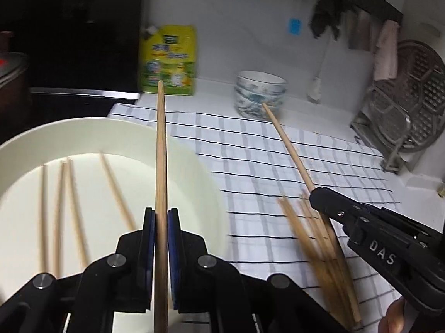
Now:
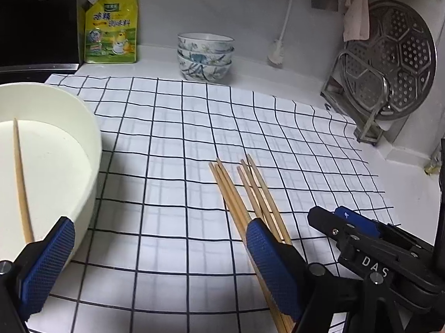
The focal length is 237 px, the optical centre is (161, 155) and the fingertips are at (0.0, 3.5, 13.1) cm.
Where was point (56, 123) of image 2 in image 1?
[143, 160]
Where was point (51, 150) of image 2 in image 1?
[148, 187]
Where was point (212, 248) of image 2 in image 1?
[288, 269]
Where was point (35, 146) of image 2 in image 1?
[131, 182]
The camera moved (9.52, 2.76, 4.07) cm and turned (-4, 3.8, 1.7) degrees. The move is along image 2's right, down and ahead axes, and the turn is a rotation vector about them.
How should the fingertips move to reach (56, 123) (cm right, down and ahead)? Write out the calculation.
In image 1: (143, 160)
Lens distortion: too large to triangulate
Depth: about 29.0 cm
Right of the camera: about -13.8 cm
Down from the camera: about -4.2 cm
Offset = (right, down, depth) - fingertips = (-13.8, -4.2, 29.0) - (0.0, 3.5, 13.1) = (-13.8, -7.7, 15.9) cm
Between the fingers? no
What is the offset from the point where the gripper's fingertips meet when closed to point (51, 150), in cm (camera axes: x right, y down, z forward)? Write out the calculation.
In image 1: (148, 187)
Lens distortion: too large to triangulate
Depth: about 26.3 cm
Right of the camera: about -13.2 cm
Down from the camera: about -0.6 cm
Offset = (right, down, depth) - fingertips = (-13.2, -0.6, 26.3) - (0.0, 3.5, 13.1) = (-13.2, -4.1, 13.2) cm
Between the fingers? no
